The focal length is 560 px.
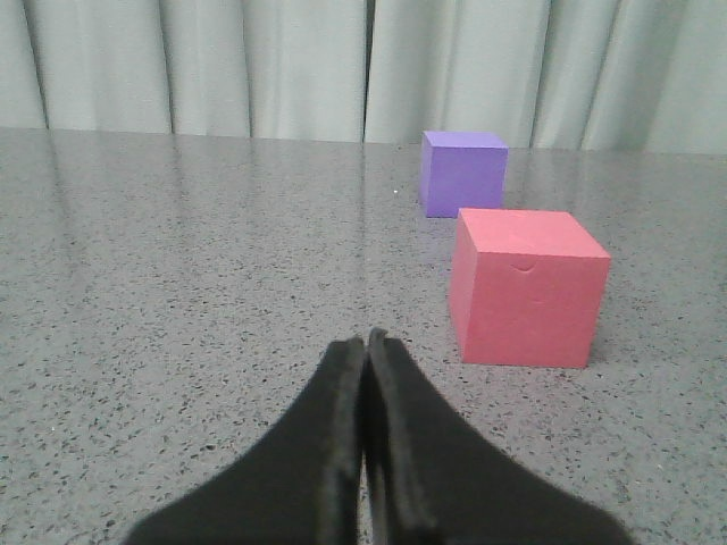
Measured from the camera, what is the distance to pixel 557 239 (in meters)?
0.26

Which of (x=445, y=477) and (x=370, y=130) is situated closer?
(x=445, y=477)

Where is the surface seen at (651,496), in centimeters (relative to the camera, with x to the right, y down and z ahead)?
(10.2, 8.9, 19.9)

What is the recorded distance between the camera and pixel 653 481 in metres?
0.21

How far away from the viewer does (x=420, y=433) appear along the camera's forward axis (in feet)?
0.26

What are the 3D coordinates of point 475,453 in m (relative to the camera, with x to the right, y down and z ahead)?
(0.015, 0.027, 0.074)

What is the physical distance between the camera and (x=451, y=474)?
69mm

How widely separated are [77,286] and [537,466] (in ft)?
0.88

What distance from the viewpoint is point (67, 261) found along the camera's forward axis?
1.172 feet

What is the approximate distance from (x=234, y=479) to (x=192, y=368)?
0.669ft

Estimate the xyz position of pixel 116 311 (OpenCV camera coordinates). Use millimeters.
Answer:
(-134, 35, 303)

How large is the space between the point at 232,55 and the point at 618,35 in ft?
1.50

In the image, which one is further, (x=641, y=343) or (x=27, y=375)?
(x=641, y=343)

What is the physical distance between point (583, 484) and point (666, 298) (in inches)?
7.20

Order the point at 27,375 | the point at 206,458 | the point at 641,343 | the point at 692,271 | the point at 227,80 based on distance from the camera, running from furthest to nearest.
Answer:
the point at 227,80, the point at 692,271, the point at 641,343, the point at 27,375, the point at 206,458

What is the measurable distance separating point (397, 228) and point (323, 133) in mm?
308

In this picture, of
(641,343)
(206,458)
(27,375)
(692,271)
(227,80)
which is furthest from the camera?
(227,80)

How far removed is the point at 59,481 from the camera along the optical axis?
195 millimetres

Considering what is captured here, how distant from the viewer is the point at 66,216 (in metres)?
0.43

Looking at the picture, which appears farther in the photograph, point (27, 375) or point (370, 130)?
point (370, 130)

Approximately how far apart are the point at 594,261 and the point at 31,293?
0.30m

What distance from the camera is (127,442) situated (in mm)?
214

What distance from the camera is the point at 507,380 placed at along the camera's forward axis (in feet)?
0.85
